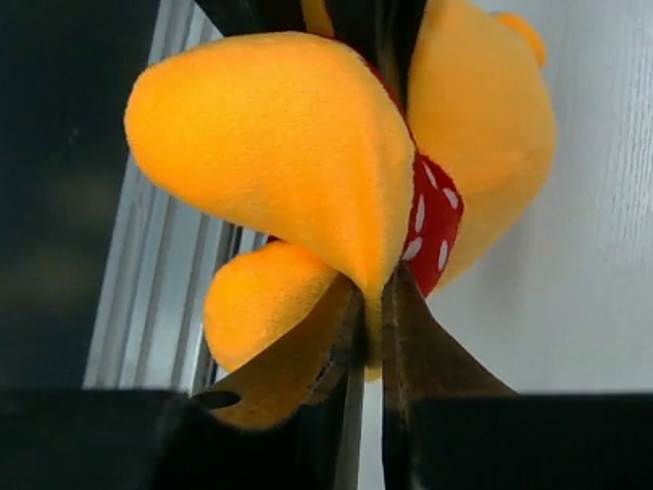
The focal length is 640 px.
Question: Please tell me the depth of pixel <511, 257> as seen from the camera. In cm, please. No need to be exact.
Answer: 38

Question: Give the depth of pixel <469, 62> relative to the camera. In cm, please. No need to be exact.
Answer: 19

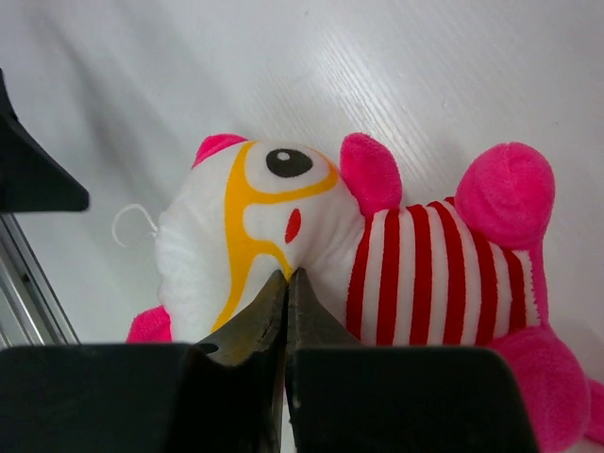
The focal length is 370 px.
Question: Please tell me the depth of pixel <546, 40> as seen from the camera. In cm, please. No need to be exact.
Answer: 23

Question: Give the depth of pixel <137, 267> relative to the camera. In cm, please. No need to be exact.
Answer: 33

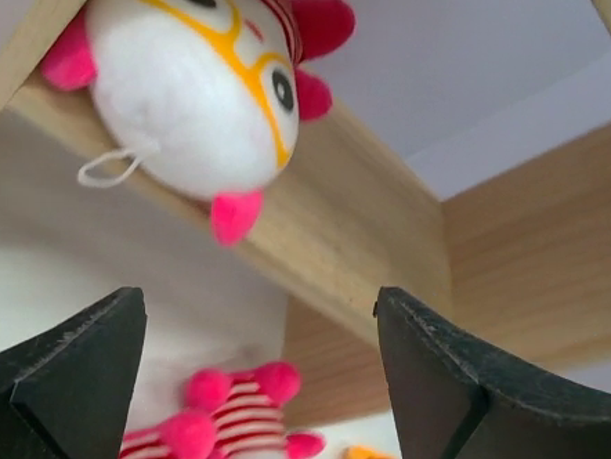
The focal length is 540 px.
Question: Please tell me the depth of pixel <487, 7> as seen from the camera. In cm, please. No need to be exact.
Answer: 59

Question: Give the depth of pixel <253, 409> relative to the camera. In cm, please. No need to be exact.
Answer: 47

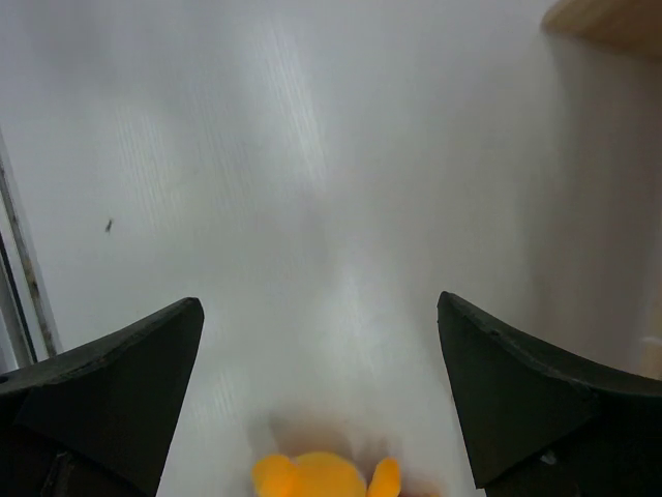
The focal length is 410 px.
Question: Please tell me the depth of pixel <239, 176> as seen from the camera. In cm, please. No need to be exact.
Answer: 39

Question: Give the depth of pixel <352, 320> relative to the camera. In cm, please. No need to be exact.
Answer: 40

